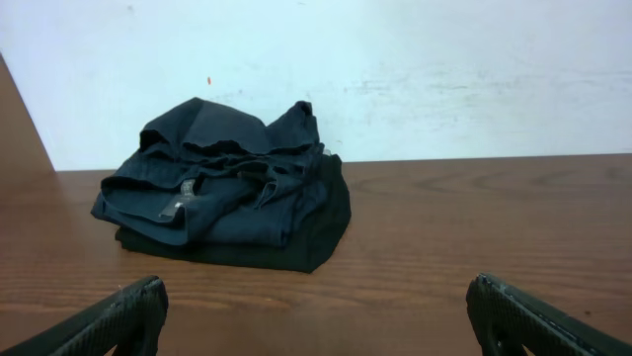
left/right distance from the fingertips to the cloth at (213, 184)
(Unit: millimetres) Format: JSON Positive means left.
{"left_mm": 125}
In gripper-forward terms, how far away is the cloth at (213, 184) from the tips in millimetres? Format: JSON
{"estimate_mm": 270}
